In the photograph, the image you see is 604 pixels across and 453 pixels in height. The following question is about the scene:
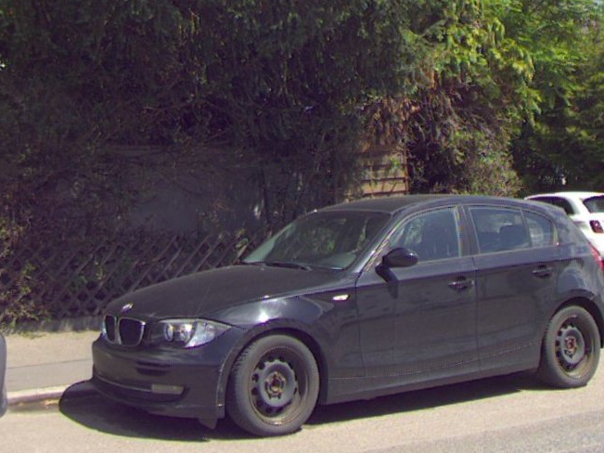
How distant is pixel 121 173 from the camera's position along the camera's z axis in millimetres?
8995

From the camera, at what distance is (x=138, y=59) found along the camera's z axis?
9.31m

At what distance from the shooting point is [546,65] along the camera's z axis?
1400 centimetres

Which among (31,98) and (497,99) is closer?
(31,98)

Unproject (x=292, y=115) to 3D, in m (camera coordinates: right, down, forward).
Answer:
(-0.12, -1.20, 10.21)

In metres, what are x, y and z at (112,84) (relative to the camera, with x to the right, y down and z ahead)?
(-1.90, -1.35, 8.93)

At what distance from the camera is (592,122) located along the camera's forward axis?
20478 mm

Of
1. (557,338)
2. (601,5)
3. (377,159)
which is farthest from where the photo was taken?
(601,5)

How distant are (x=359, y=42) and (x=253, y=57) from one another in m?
1.46

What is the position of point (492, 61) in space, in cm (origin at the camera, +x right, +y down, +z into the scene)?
(238, -202, 1170)

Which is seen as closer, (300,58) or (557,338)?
(557,338)

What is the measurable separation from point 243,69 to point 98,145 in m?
1.64

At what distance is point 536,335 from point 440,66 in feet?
16.4

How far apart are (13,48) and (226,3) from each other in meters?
2.04

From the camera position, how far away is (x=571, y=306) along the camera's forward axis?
23.6 feet

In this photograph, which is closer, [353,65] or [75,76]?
[75,76]

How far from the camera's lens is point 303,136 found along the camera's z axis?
10.3 metres

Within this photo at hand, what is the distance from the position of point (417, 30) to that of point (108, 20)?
14.8 ft

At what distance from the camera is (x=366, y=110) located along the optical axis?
11.0m

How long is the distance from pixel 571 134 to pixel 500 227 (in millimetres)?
13663

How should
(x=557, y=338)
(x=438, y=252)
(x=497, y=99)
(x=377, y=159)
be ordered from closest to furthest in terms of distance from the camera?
(x=438, y=252) → (x=557, y=338) → (x=377, y=159) → (x=497, y=99)

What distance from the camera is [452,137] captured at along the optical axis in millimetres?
11322

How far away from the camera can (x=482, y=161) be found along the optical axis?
38.5ft
